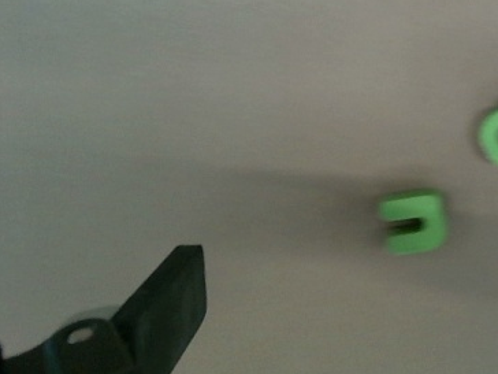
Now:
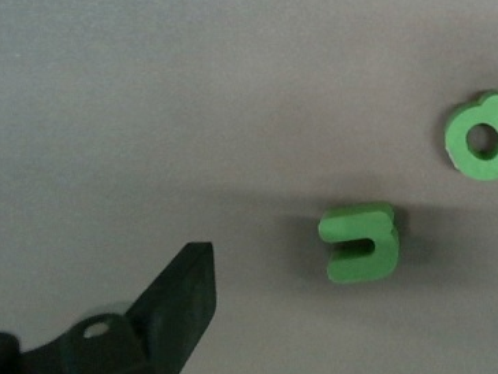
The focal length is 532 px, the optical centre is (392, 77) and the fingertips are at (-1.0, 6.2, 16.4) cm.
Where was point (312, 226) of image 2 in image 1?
[368, 206]
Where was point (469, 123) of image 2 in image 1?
out of view
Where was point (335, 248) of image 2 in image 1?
[391, 226]
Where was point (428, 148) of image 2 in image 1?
[465, 143]
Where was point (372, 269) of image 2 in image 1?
[423, 243]
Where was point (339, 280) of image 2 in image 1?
[395, 252]
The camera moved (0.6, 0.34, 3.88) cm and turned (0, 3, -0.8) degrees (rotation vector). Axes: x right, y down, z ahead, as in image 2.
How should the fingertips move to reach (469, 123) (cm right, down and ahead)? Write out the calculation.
Match in image 1: out of view, so can't triangulate
Depth by eye ≈ 16.1 cm
Right of the camera = (x − centre x) × depth ÷ focal length = (469 − 392) × 16.1 ÷ 532 = 2.3 cm
Down from the camera = (y − centre y) × depth ÷ focal length = (123 − 77) × 16.1 ÷ 532 = 1.4 cm
From the fingertips = (right, down, depth) − fingertips = (2.3, 1.4, 16.1) − (-1.0, 6.2, 16.4) = (3.3, -4.8, -0.3) cm
Is that point where the fingertips would close? no
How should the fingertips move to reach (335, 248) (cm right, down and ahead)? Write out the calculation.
Match in image 1: (391, 226)
Lens distortion: small
With the camera's turn undone = (391, 226) rotated by (0, -3, 0.8) degrees = (361, 226)
Parallax in x = 361 − 335 = 26 px
Pixels from centre = 361 − 392 = -31 px
Depth = (focal length × move right − pixels from centre × move ahead) ÷ parallax = (532 × 0.6 − (-31) × 3.88) ÷ 26 = (319.2 − (-120.28)) ÷ 26 = 439.48 ÷ 26 = 16.9 cm
Right of the camera = (x − centre x) × depth ÷ focal length = (335 − 392) × 16.9 ÷ 532 = -1.8 cm
Down from the camera = (y − centre y) × depth ÷ focal length = (248 − 77) × 16.9 ÷ 532 = 5.4 cm
From the fingertips = (right, down, depth) − fingertips = (-1.8, 5.4, 16.9) − (-1.0, 6.2, 16.4) = (-0.8, -0.8, 0.5) cm
Is that point where the fingertips would close? maybe
